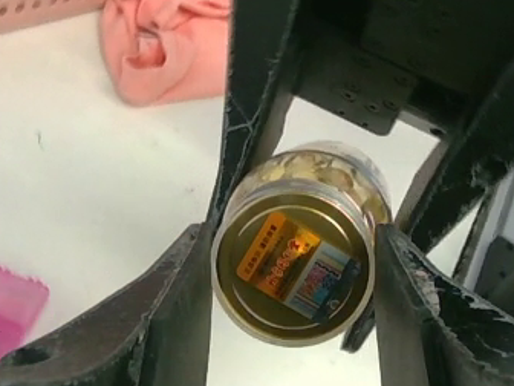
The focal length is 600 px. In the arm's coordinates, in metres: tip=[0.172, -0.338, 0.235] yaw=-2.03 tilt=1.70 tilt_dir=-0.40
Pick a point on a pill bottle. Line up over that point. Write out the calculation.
Pill bottle: at (292, 244)
Going straight down, the gripper lands at: (295, 236)
Gap right in the picture ≈ -0.003 m
Gap up in the picture ≈ -0.007 m
Picture right, in the arm's axes = (cos(yaw), sin(yaw)) = (cos(-2.03), sin(-2.03)) = (-0.443, -0.896)
Picture up, in the arm's axes = (-sin(yaw), cos(yaw)) = (0.896, -0.443)
Move = gap right × picture right + gap up × picture up = -0.003 × (-0.443, -0.896) + (-0.007) × (0.896, -0.443) = (-0.005, 0.006) m
Goal = tip + move = (0.172, -0.338) + (-0.005, 0.006) = (0.167, -0.332) m
Distance to move = √((-0.005)² + 0.006²) = 0.008 m
Lined up already (within 0.02 m)? 0.008 < 0.02, so yes
